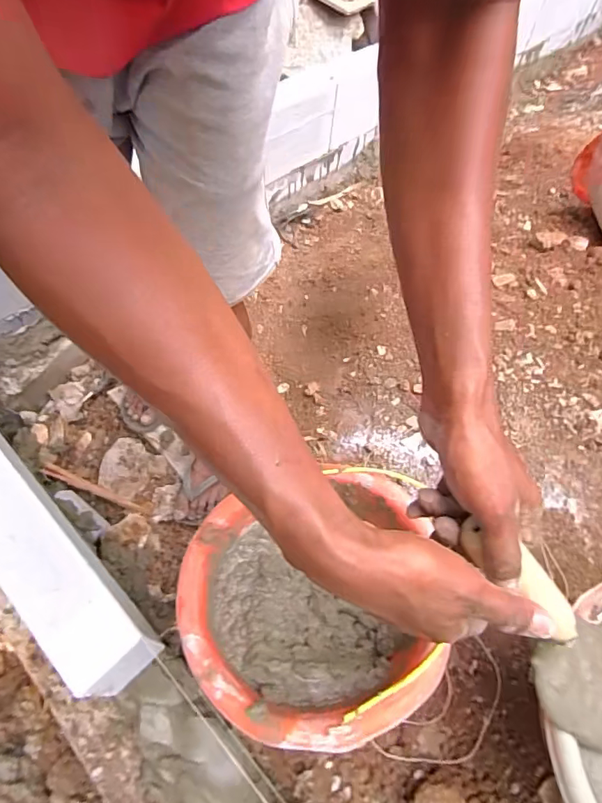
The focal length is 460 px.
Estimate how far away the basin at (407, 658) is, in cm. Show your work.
Edges: (329, 466), (329, 753)
Real size ≈ 32.2 cm
Size in pixels = 753 - 466 = 287 px
Distance from the camera = focal length * real size / size in pixels = 460 * 32.2 / 287 = 51.6 cm
